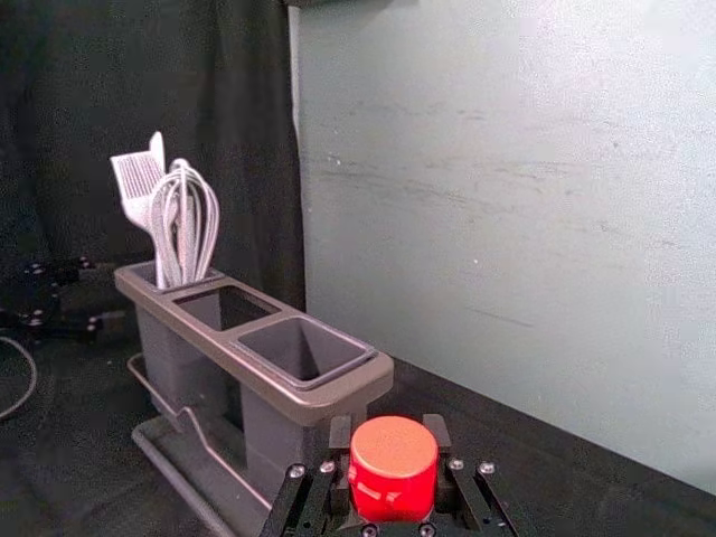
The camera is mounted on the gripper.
Q: Is it the case that the surface at (x=543, y=185) lies farther from the camera than the surface at (x=139, y=161)?
A: yes
Q: Is it the case that the surface at (x=219, y=171) lies farther from the camera than the surface at (x=684, y=446)?
A: yes
Q: Is it the case that the surface at (x=63, y=104) lies farther from the camera than the surface at (x=615, y=515)?
A: yes
Q: Camera-to-surface at (x=676, y=252) range? Use m. A rough figure will do.
A: 0.57
Q: Length of the straight line joining the surface at (x=219, y=171) and the surface at (x=676, y=252)? Use m. A rough figure will do.
A: 0.80
Q: Give me the direct distance from the surface at (x=615, y=515) to the surface at (x=543, y=185). Use m. A rough figure will do.
A: 0.46
